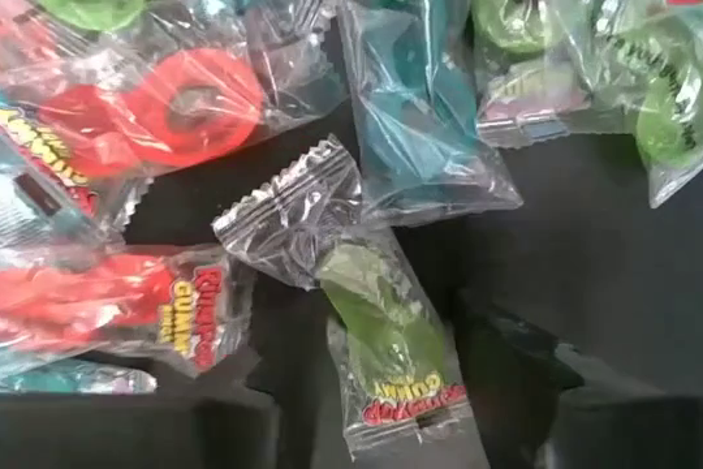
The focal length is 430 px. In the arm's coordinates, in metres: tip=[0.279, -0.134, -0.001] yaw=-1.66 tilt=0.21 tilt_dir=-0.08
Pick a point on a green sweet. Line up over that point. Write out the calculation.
Green sweet: at (383, 341)
Where the gripper would land: (389, 308)
Error right in the image ≈ -0.003 m
Error up in the image ≈ -0.002 m
Image right, in the arm's axes = (cos(yaw), sin(yaw)) = (cos(-1.66), sin(-1.66)) = (-0.089, -0.996)
Image up, in the arm's axes = (-sin(yaw), cos(yaw)) = (0.996, -0.089)
Move = error right × image right + error up × image up = -0.003 × (-0.089, -0.996) + (-0.002) × (0.996, -0.089) = (-0.002, 0.003) m
Target = tip + move = (0.279, -0.134) + (-0.002, 0.003) = (0.277, -0.131) m
Distance to move = √((-0.002)² + 0.003²) = 0.004 m
Lined up before moving (within 0.02 m)? 0.004 < 0.02, so yes
